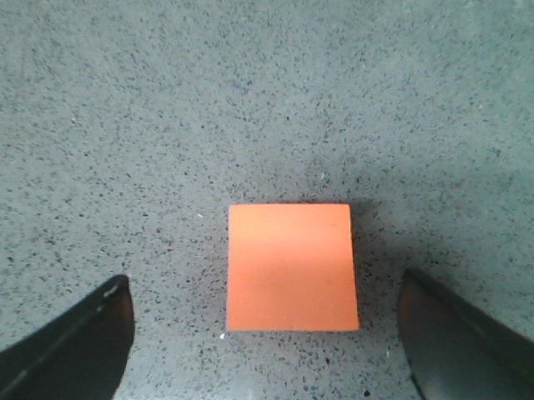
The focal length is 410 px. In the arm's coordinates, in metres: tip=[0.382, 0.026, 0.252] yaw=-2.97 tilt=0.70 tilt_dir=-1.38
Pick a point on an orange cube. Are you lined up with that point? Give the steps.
Orange cube: pixel (292, 267)
Spot straight below the gripper: (278, 316)
Error right in the picture ≈ 0.008 m
Error up in the picture ≈ 0.023 m
Picture right, in the arm's axes = (cos(yaw), sin(yaw)) = (cos(-2.97), sin(-2.97)) = (-0.985, -0.171)
Picture up, in the arm's axes = (-sin(yaw), cos(yaw)) = (0.171, -0.985)
Move = error right × picture right + error up × picture up = 0.008 × (-0.985, -0.171) + 0.023 × (0.171, -0.985) = (-0.004, -0.024) m
Goal = tip + move = (0.382, 0.026) + (-0.004, -0.024) = (0.378, 0.002) m
Distance to move = √((-0.004)² + (-0.024)²) = 0.024 m
Lined up (within 0.02 m)? 0.024 ≥ 0.02, so no
